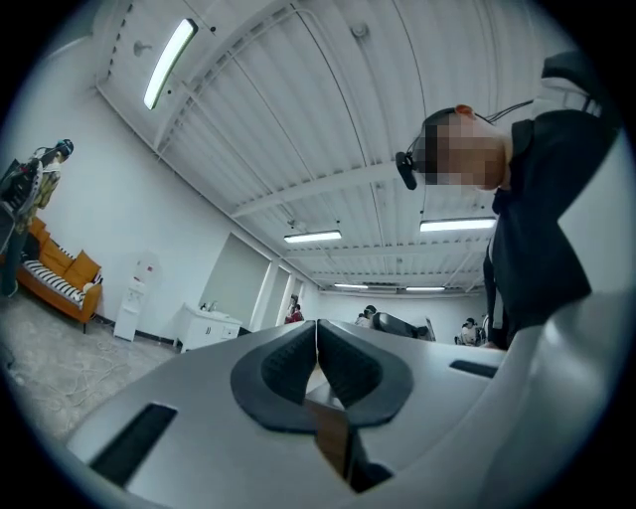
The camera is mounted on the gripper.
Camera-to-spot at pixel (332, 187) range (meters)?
1.85 m
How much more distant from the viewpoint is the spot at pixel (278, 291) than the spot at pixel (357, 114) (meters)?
3.40 m
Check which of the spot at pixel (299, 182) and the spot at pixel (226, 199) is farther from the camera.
the spot at pixel (226, 199)
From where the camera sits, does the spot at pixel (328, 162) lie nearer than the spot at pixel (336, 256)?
yes
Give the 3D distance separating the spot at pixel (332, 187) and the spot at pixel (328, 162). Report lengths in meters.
0.33 m
